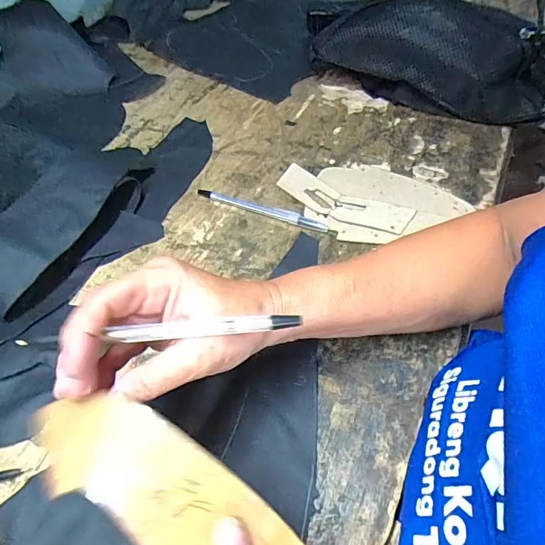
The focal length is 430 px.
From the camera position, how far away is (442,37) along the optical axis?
475 mm

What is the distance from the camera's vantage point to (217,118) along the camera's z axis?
1.739 ft

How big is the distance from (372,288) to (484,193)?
24.3cm

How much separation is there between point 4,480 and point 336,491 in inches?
9.21

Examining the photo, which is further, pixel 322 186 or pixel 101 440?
pixel 322 186

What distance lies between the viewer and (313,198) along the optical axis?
44.2 centimetres

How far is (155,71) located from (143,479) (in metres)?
0.568

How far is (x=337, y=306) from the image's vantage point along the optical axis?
26.6 centimetres

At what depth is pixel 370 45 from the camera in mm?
497

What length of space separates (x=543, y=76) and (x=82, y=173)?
509 millimetres

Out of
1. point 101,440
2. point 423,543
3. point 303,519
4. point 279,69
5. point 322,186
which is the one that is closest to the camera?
point 101,440

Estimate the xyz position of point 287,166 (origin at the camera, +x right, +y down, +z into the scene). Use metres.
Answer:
(0.017, -0.118, 0.475)

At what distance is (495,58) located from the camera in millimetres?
466

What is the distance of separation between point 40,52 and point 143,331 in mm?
504

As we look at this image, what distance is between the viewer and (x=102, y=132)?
0.521 meters

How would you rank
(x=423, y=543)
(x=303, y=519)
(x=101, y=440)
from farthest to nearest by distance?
(x=303, y=519), (x=423, y=543), (x=101, y=440)

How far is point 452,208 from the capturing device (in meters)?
0.423

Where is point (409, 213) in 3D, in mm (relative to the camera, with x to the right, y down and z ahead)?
(136, -59, 420)

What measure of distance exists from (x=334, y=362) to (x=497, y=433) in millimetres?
135

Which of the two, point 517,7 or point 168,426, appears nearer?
point 168,426

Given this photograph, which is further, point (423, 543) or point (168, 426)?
point (423, 543)

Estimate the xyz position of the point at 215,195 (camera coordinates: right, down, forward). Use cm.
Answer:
(-6.0, -8.2, 45.2)

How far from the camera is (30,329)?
0.362 metres
